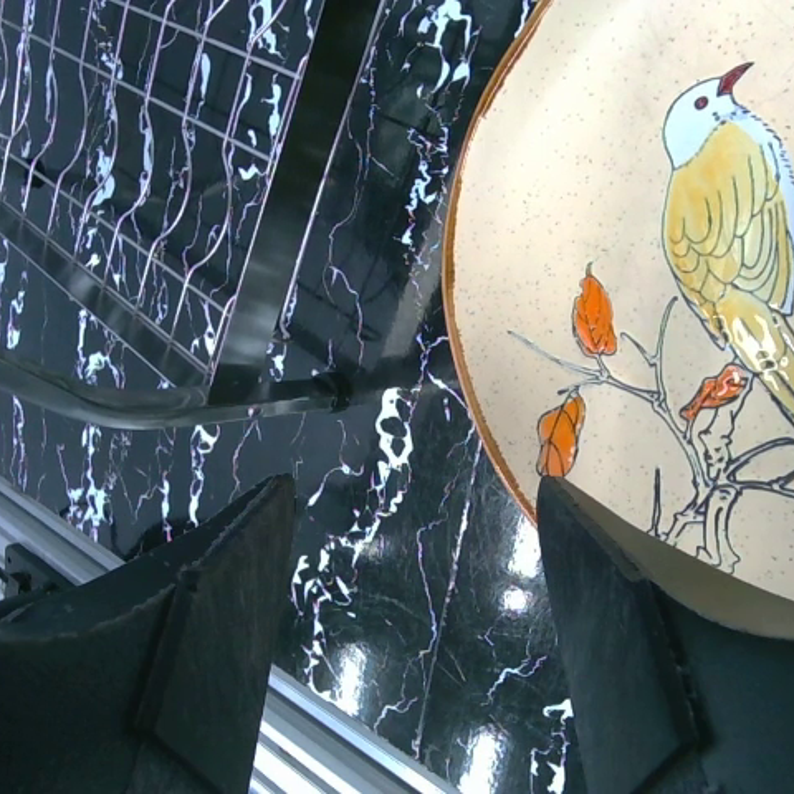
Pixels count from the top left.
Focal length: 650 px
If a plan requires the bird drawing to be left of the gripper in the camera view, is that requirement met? no
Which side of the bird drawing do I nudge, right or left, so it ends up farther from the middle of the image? left
